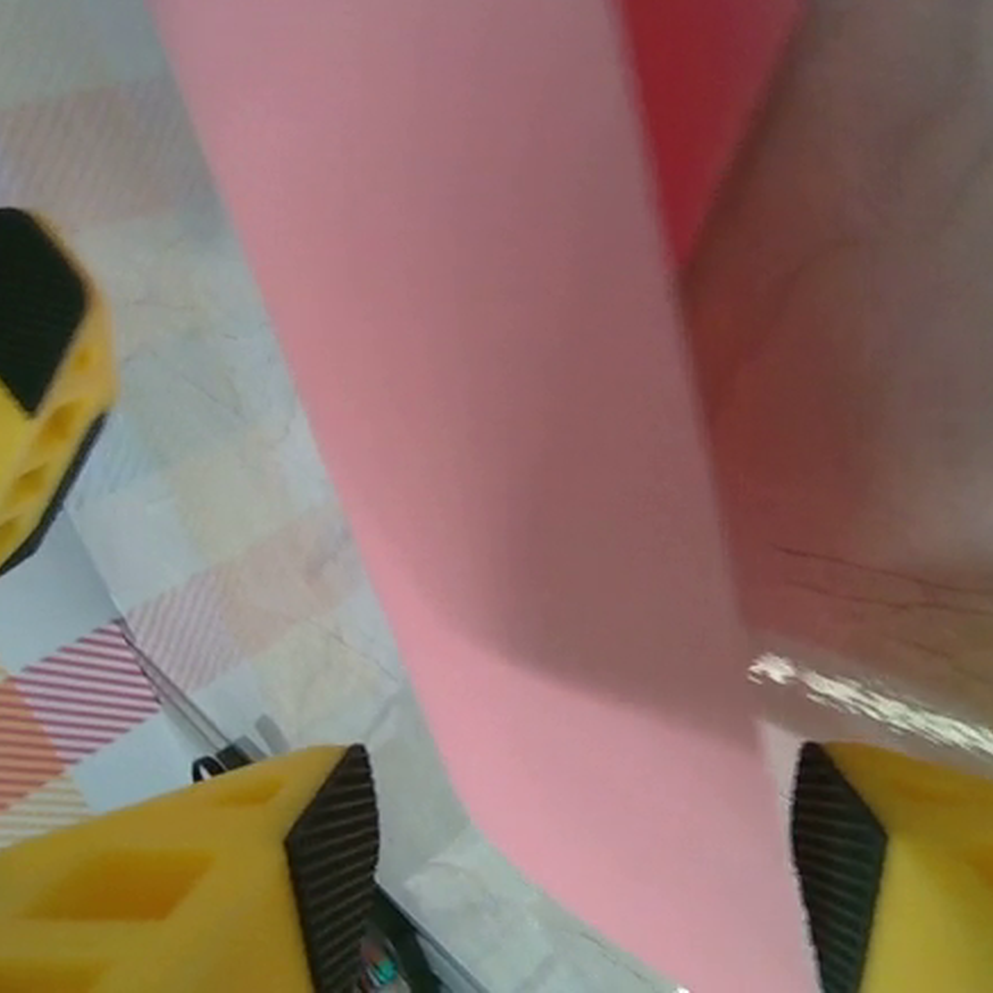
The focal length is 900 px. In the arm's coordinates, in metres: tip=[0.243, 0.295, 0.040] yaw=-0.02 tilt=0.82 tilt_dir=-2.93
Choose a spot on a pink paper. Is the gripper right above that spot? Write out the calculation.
Pink paper: pixel (405, 71)
Spot straight below the gripper: (751, 642)
Error right in the picture ≈ -0.055 m
Error up in the picture ≈ 0.058 m
Picture right, in the arm's axes = (cos(yaw), sin(yaw)) = (cos(-0.02), sin(-0.02)) = (1.000, -0.020)
Picture up, in the arm's axes = (-sin(yaw), cos(yaw)) = (0.020, 1.000)
Move = error right × picture right + error up × picture up = -0.055 × (1.000, -0.020) + 0.058 × (0.020, 1.000) = (-0.054, 0.059) m
Goal = tip + move = (0.243, 0.295) + (-0.054, 0.059) = (0.189, 0.354) m
Length of the move = √((-0.054)² + 0.059²) = 0.080 m
Lined up (within 0.02 m)? 0.080 ≥ 0.02, so no
